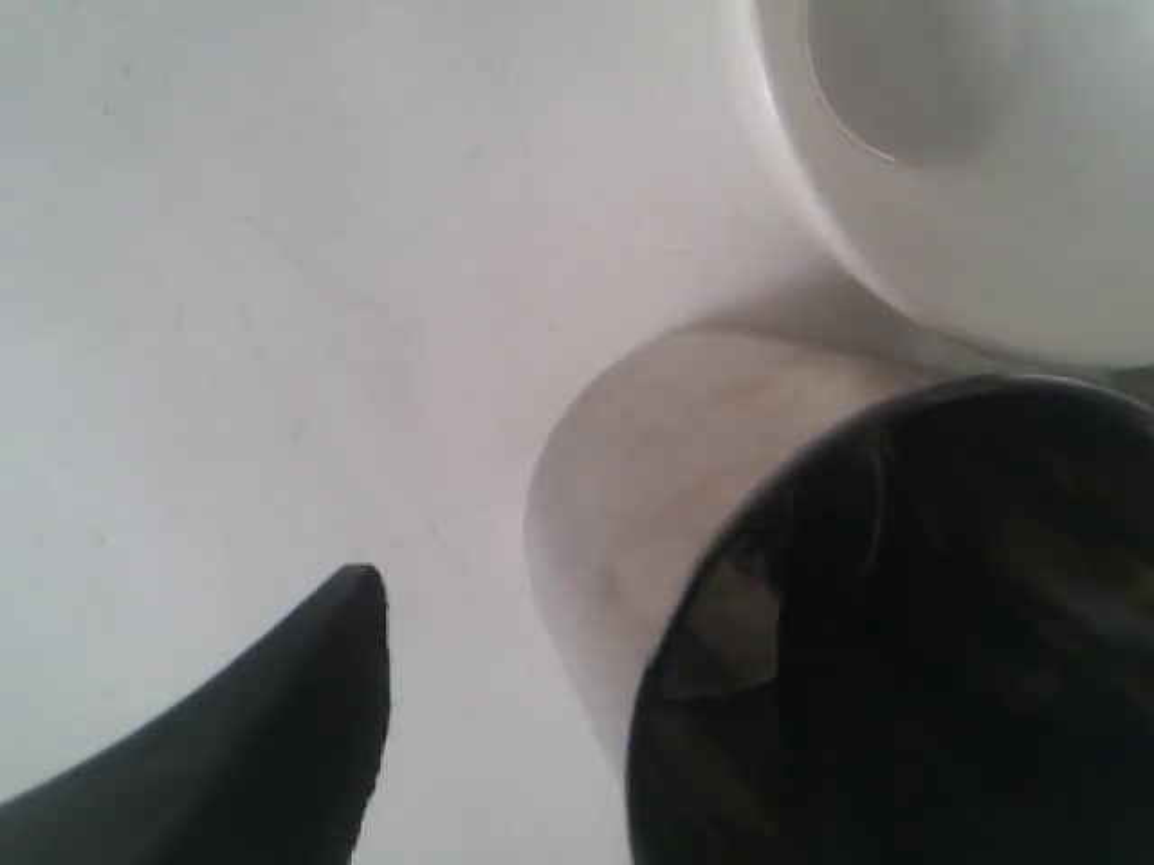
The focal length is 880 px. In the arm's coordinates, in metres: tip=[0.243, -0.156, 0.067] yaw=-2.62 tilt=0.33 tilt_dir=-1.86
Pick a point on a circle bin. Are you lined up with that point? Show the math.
Circle bin: pixel (823, 689)
Spot straight below the gripper: (587, 628)
Gap right in the picture ≈ 0.022 m
Gap up in the picture ≈ 0.000 m
Picture right, in the arm's axes = (cos(yaw), sin(yaw)) = (cos(-2.62), sin(-2.62)) = (-0.867, -0.498)
Picture up, in the arm's axes = (-sin(yaw), cos(yaw)) = (0.498, -0.867)
Move = gap right × picture right + gap up × picture up = 0.022 × (-0.867, -0.498) + 0.000 × (0.498, -0.867) = (-0.019, -0.011) m
Target = tip + move = (0.243, -0.156) + (-0.019, -0.011) = (0.224, -0.167) m
Distance to move = √((-0.019)² + (-0.011)²) = 0.022 m
Lined up (within 0.02 m)? 0.022 ≥ 0.02, so no
